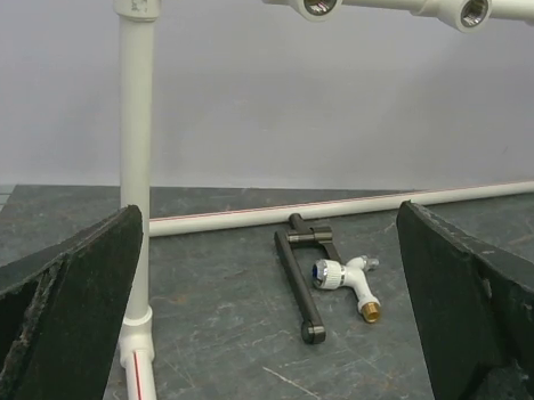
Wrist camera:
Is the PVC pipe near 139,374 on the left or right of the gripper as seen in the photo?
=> Left.
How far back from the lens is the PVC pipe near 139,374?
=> 0.427 m.
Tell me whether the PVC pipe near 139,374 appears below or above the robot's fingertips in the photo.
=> Below.
